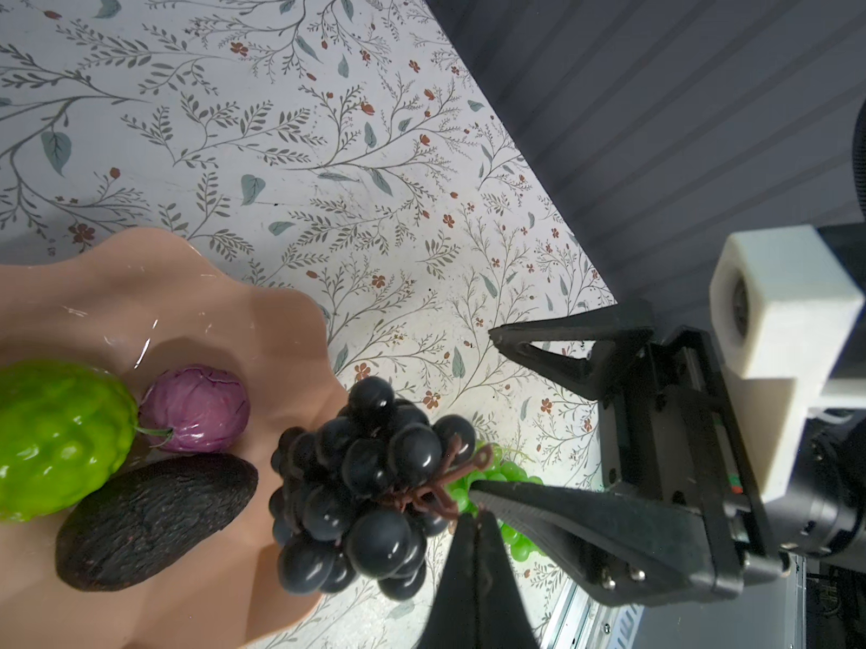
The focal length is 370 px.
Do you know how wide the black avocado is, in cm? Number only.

5.4

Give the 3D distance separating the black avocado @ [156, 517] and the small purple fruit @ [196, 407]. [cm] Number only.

5.6

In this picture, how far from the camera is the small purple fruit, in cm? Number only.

21.8

